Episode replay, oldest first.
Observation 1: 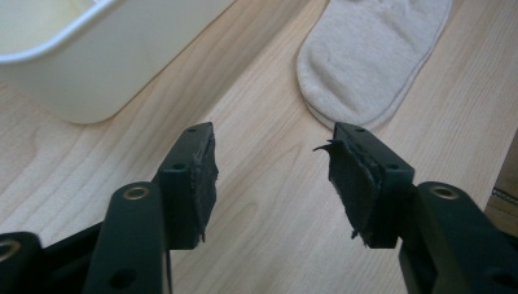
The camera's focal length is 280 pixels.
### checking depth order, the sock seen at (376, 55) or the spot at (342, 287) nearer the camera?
Pretty sure it's the spot at (342, 287).

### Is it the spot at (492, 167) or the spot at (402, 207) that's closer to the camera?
It looks like the spot at (402, 207) is nearer.

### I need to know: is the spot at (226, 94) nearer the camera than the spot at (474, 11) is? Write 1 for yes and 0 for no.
1

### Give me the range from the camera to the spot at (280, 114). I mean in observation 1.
Depth: 19.1 cm.

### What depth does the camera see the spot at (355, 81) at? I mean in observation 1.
Estimated at 20.8 cm.

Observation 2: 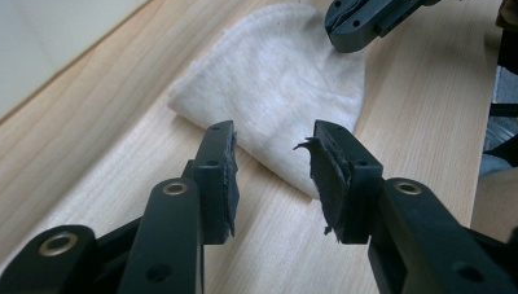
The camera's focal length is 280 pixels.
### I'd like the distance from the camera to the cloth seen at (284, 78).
Around 13.6 cm.

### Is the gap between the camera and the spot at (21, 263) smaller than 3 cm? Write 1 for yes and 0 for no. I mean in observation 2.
0

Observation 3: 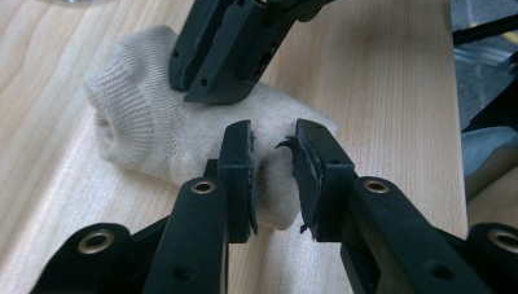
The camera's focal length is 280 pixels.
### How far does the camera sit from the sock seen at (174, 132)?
Close to 10.0 cm.

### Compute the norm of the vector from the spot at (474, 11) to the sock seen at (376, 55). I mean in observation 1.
Estimated: 11.3 cm.

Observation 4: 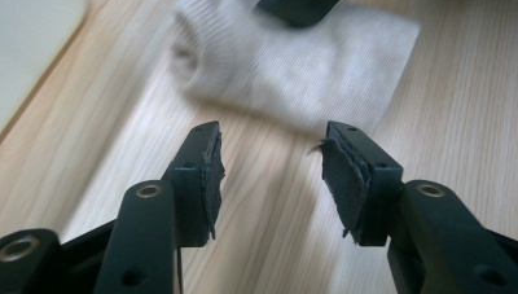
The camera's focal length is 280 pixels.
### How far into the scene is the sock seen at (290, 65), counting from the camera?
Somewhere near 12.1 cm.

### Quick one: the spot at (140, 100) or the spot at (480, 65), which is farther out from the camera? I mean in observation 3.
That would be the spot at (480, 65).

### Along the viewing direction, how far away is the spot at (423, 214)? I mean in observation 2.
Roughly 6.2 cm.

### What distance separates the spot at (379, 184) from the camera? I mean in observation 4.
The spot at (379, 184) sits about 7.2 cm away.

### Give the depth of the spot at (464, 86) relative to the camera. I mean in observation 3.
Its depth is about 108.6 cm.

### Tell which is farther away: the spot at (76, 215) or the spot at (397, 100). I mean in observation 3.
The spot at (397, 100) is farther.

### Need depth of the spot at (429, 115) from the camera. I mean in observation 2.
19.0 cm, roughly.

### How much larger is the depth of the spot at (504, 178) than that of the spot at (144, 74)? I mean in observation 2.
6.2 cm farther.

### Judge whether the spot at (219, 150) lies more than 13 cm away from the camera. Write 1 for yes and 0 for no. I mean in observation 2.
0

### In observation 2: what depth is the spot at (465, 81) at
21.4 cm.

